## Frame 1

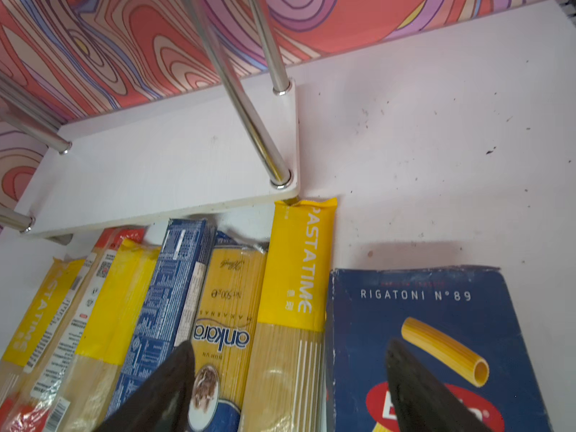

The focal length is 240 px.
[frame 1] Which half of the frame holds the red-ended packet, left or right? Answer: Left.
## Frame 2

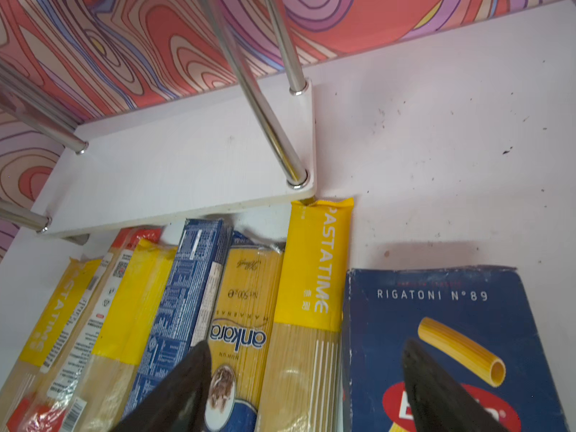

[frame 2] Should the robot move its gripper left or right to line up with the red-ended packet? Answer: Left.
